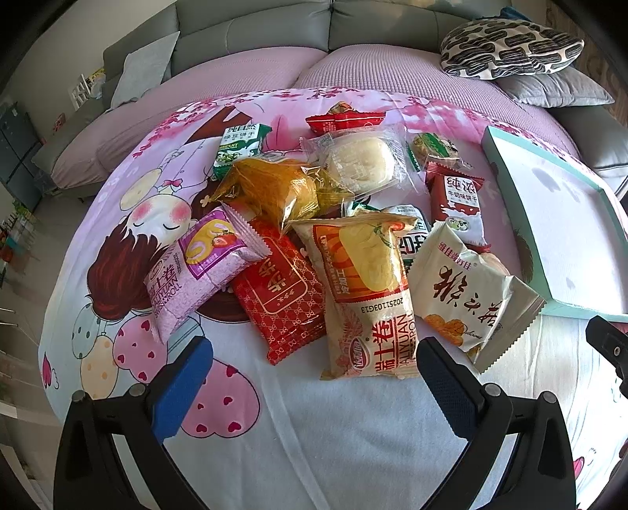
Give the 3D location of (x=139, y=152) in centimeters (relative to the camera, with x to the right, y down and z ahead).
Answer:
(-27.8, -18.8, 27.7)

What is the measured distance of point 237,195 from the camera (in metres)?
0.189

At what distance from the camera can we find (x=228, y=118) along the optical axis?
0.281 meters

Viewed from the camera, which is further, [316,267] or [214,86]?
[214,86]

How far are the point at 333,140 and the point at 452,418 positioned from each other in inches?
7.91

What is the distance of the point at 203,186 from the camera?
0.222 meters

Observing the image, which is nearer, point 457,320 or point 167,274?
point 457,320

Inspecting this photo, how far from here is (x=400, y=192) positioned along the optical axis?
0.648ft

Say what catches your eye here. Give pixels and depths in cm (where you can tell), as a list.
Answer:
- pink roll pack [200,267]: 13.9 cm
- patterned cushion [510,47]
- beige Swiss roll pack [369,297]: 10.7 cm
- white pastry pack [466,302]: 11.7 cm
- yellow bag [274,188]: 15.4 cm
- red packet [281,294]: 15.5 cm

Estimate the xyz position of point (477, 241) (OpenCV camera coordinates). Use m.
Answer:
(0.120, -0.021, 0.146)

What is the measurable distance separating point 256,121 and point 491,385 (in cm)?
34.0

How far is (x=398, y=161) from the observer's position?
17.5 centimetres

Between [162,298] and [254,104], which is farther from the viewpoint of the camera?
[254,104]

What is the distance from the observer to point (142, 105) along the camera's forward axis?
53.5 cm

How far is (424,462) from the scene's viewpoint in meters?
0.100

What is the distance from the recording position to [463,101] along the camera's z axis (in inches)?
11.82

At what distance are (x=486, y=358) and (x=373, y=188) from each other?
0.152 m

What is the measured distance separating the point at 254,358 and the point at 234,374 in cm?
1.8
